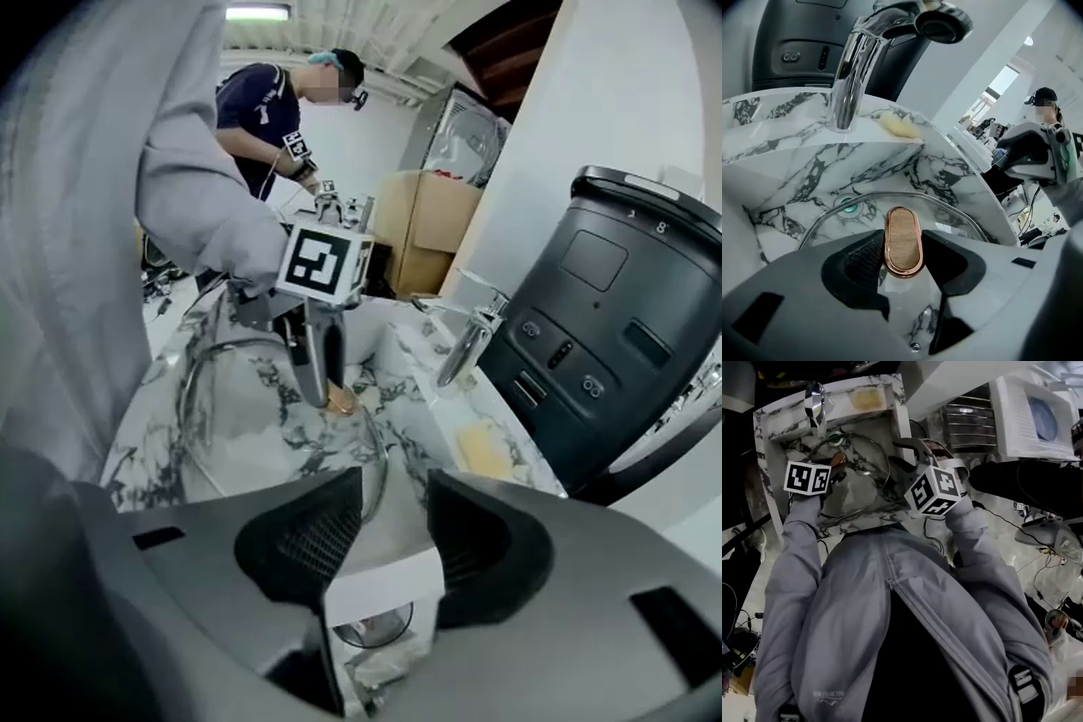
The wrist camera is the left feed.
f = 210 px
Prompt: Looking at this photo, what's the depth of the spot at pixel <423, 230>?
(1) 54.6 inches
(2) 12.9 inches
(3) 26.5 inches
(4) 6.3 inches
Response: (3) 26.5 inches

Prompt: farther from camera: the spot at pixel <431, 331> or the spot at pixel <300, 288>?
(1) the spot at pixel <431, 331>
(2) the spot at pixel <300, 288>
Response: (1) the spot at pixel <431, 331>

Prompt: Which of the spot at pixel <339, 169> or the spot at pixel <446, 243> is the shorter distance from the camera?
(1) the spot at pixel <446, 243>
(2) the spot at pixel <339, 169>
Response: (1) the spot at pixel <446, 243>

